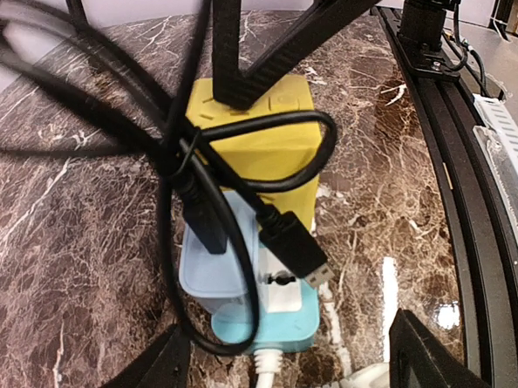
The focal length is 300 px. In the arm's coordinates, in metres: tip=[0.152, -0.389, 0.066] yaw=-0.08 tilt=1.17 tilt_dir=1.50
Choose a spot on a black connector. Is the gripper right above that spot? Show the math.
Black connector: pixel (283, 234)
Spot straight below the gripper: (281, 358)
Gap right in the picture ≈ 0.002 m
Gap up in the picture ≈ 0.030 m
Picture right, in the arm's axes = (cos(yaw), sin(yaw)) = (cos(-0.08), sin(-0.08)) = (0.997, -0.080)
Picture up, in the arm's axes = (-sin(yaw), cos(yaw)) = (0.080, 0.997)
Move = gap right · picture right + gap up · picture up = 0.002 · (0.997, -0.080) + 0.030 · (0.080, 0.997) = (0.004, 0.030) m
Target = tip + move = (0.152, -0.389) + (0.004, 0.030) = (0.156, -0.359) m
Length of the move = √(0.004² + 0.030²) = 0.030 m
Lined up (within 0.02 m)? 0.030 ≥ 0.02, so no
